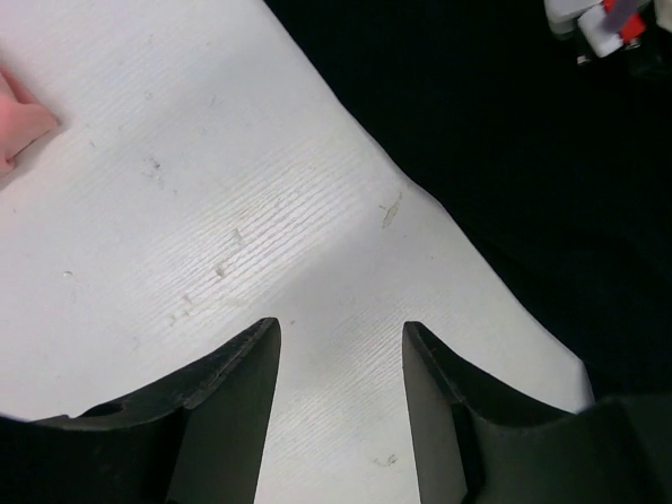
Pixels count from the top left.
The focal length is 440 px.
To move the fabric seen at (578,175) farther from the middle of the picture, which way would it have to go, right or left?
[A] right [B] left
Answer:
A
I want a half-size crop that includes the part of the cloth seen at (26,119). Which half do I discard, right or left?
[A] left [B] right
Answer:
B
Suppose a robot must pull the cloth seen at (26,119), not push it, so it ends up further off-centre in the image. Which side of the cloth seen at (26,119) should the gripper hold, left or right?
[A] left [B] right
Answer:
A
If this photo were printed across a two-page spread, which page would the fabric seen at (578,175) be on, right or left?
[A] right [B] left
Answer:
A
